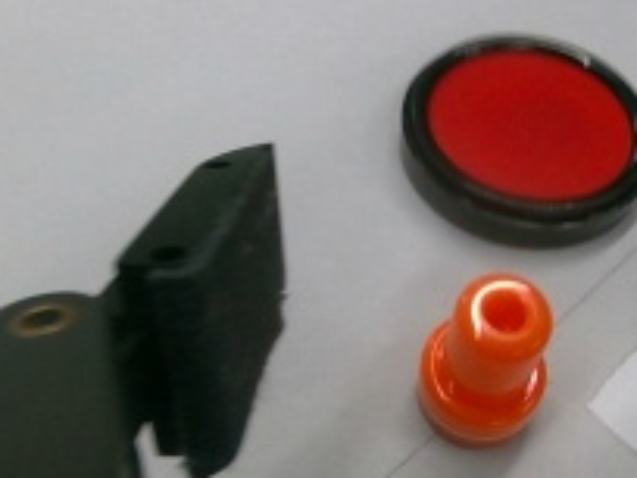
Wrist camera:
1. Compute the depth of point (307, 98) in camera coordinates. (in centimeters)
About 20.1 centimetres.
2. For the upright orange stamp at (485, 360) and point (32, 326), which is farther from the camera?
The upright orange stamp at (485, 360).
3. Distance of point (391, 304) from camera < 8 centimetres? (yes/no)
No.
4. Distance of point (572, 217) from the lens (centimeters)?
About 15.8 centimetres.
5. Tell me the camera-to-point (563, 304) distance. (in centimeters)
About 15.7 centimetres.
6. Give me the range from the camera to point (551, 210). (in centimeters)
About 15.9 centimetres.
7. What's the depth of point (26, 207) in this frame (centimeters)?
About 18.0 centimetres.
